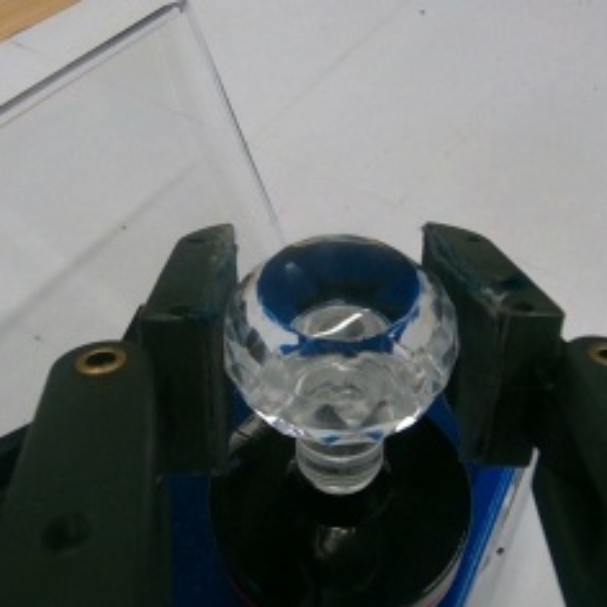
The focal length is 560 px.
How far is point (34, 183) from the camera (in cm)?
22.3
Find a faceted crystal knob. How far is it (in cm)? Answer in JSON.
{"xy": [340, 317], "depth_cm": 8.9}
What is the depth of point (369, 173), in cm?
23.4
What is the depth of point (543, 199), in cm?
22.8
